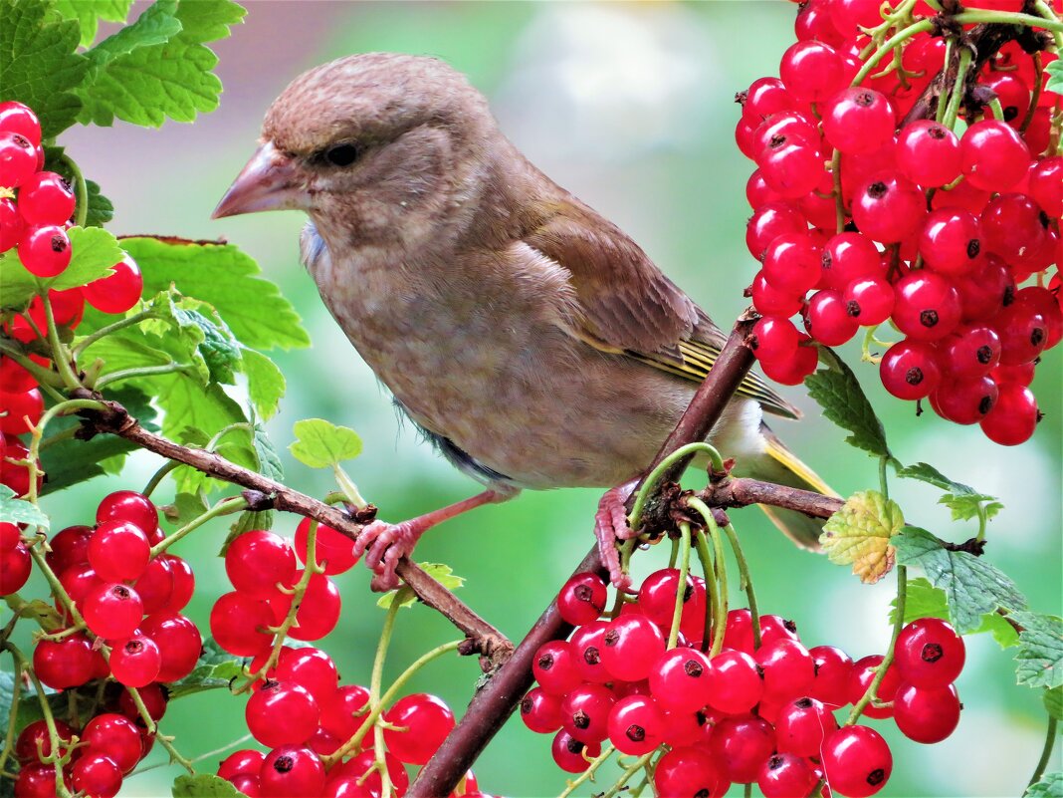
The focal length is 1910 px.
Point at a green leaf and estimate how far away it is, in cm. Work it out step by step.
Location: (220, 288)
Edges: (122, 239), (310, 340)
Apparent size = √((310 − 122)² + (340 − 239)²) = 213 px
Real size ≈ 3.2 cm
Depth = focal length × real size ÷ apparent size = 1910 × 3.2 ÷ 213 = 28.7 cm
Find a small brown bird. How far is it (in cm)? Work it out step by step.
Location: (490, 296)
Edges: (282, 96), (813, 547)
Apparent size = √((813 − 282)² + (547 − 96)²) = 697 px
Real size ≈ 13.0 cm
Depth = focal length × real size ÷ apparent size = 1910 × 13.0 ÷ 697 = 35.6 cm
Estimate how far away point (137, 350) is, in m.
0.272
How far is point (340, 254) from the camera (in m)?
0.356
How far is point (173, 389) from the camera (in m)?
0.281
